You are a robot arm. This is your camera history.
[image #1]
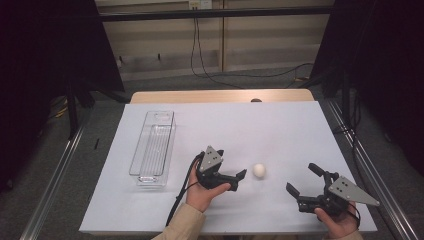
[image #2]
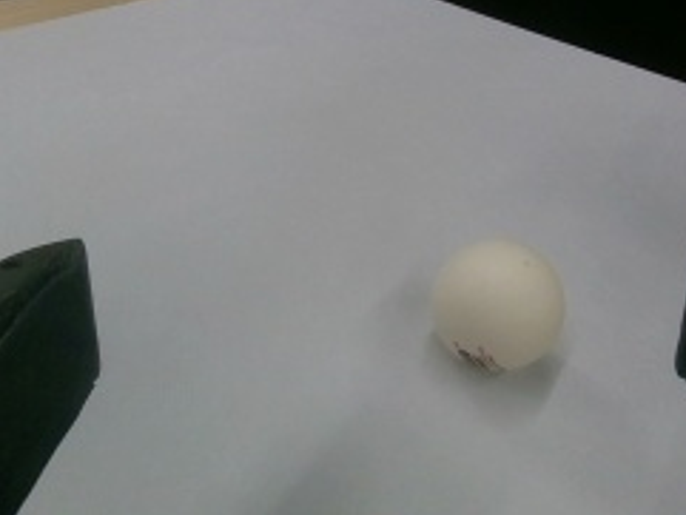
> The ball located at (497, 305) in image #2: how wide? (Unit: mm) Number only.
38
